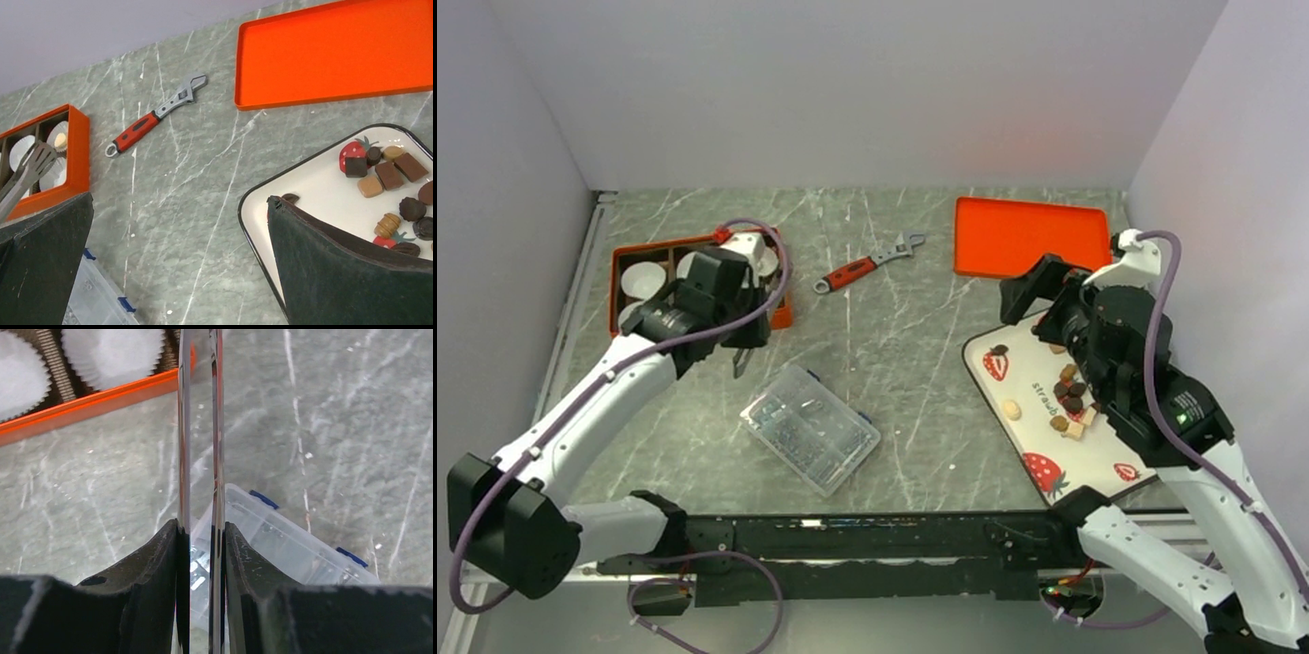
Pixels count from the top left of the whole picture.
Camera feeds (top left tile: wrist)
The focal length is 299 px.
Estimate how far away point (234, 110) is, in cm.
54.4
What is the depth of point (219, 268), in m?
0.448
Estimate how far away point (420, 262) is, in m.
0.069
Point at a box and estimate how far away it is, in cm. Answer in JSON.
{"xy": [81, 158], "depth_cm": 61.5}
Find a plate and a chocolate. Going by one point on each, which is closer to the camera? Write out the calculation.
Plate: pixel (311, 192), depth ≈ 43.4 cm
Chocolate: pixel (388, 175), depth ≈ 39.0 cm
Comparison: 39.0 < 43.4
Closer to the camera: chocolate
